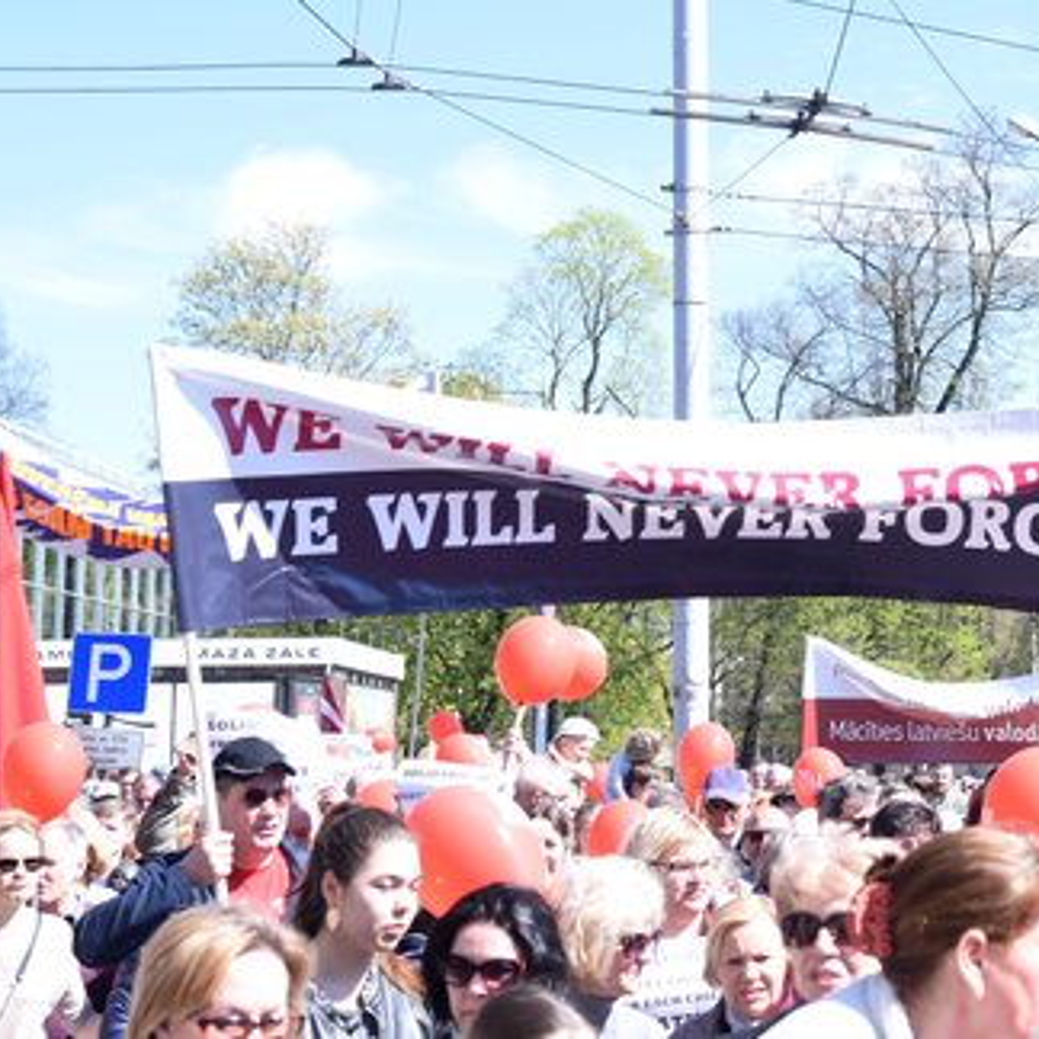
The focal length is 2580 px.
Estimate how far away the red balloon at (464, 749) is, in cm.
1535.2
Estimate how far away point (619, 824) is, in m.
10.465
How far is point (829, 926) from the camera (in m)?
5.918
